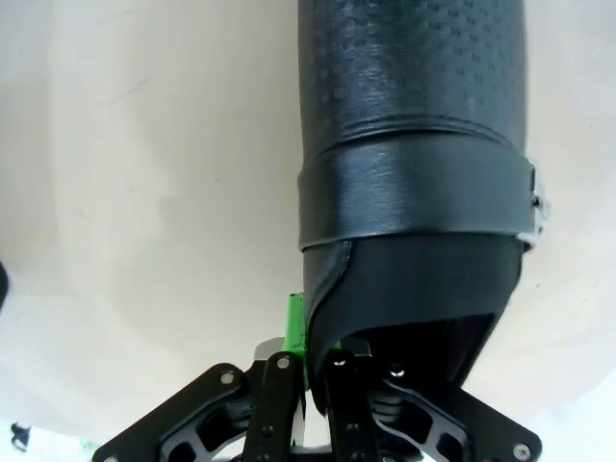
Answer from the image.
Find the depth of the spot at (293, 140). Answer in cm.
15.1cm
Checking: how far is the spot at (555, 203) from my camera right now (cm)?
17.8cm
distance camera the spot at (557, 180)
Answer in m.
0.169m
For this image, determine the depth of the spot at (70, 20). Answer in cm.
10.5cm
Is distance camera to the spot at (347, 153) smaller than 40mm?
Nope
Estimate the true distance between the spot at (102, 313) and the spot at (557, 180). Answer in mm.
308mm
